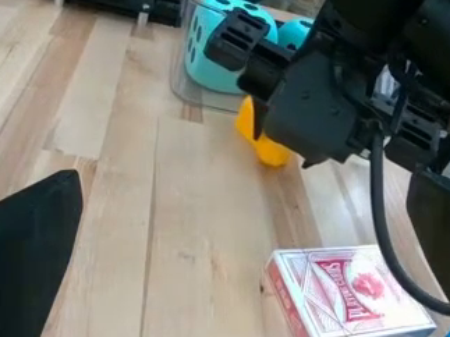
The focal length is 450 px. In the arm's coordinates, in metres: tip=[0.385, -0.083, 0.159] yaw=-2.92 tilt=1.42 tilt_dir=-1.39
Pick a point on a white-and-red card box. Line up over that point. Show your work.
White-and-red card box: pixel (339, 300)
Going straight down, the gripper lands: below the image
Gap right in the image ≈ 0.111 m
Gap up in the image ≈ 0.103 m
Image right, in the arm's axes = (cos(yaw), sin(yaw)) = (cos(-2.92), sin(-2.92)) = (-0.976, -0.220)
Image up, in the arm's axes = (-sin(yaw), cos(yaw)) = (0.220, -0.976)
Move = gap right × image right + gap up × image up = 0.111 × (-0.976, -0.220) + 0.103 × (0.220, -0.976) = (-0.086, -0.125) m
Target = tip + move = (0.385, -0.083) + (-0.086, -0.125) = (0.299, -0.208) m
Distance to move = √((-0.086)² + (-0.125)²) = 0.152 m
Lined up before the move (within 0.02 m)? 0.152 ≥ 0.02, so no
